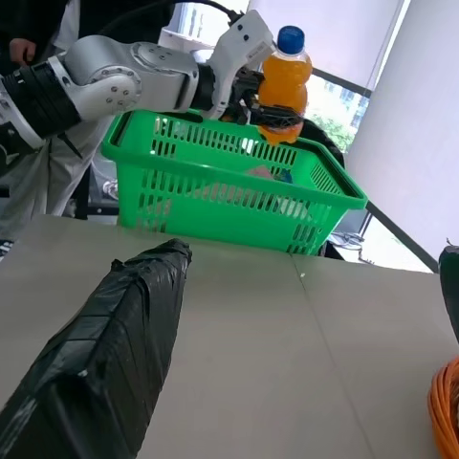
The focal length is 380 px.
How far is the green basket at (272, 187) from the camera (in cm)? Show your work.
Actual span: about 35.2 cm
Endpoints: (117, 163), (365, 202)
Span in pixels = sqrt((365 - 117)^2 + (202 - 163)^2) = 251 px
Distance from the camera = focal length * actual span / span in pixels = 380 * 35.2 / 251 = 53.3 cm
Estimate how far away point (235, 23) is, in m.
0.348
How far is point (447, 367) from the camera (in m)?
0.379
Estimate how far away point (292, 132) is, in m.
0.464
